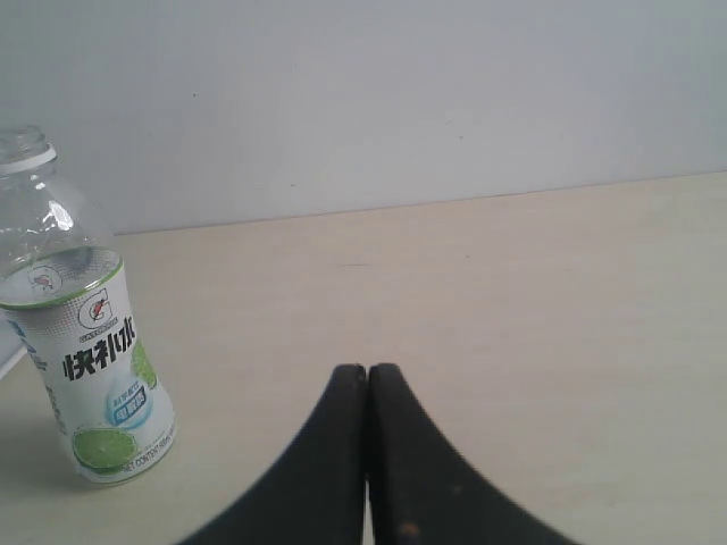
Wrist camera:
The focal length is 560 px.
> The spot at pixel (641, 324) or the spot at pixel (446, 53): which one is farther away from the camera?
The spot at pixel (446, 53)
> Give the depth of the spot at pixel (21, 160) relative to the camera. Report lengths in inches.
Approx. 11.2in
> how far apart the spot at pixel (77, 50) and the spot at pixel (48, 525)
Report lengths in inches.
Approx. 19.4in
> What distance separates the spot at pixel (232, 300) from the camera in inches?
Approx. 22.1in
> How much distance separates the camera from the spot at pixel (669, 477) in inches?
Approx. 13.2in
